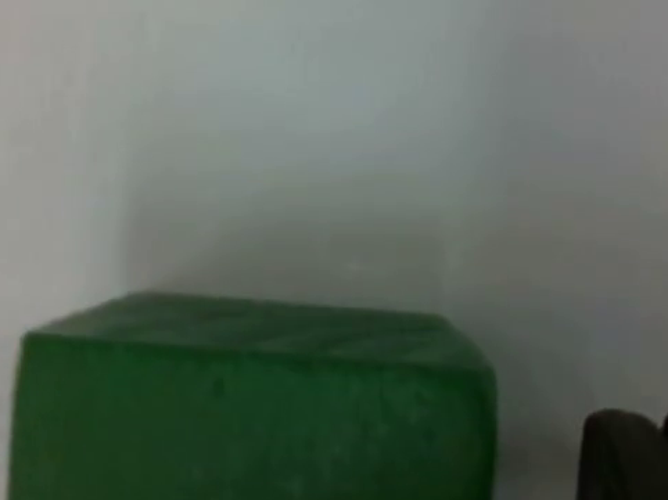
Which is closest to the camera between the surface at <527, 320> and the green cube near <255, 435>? green cube near <255, 435>
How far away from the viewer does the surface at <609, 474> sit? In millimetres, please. 103
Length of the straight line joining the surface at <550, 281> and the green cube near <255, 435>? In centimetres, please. 6.6
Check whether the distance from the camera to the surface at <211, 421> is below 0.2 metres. Yes.
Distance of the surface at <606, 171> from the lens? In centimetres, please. 13.4
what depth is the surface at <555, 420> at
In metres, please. 0.135
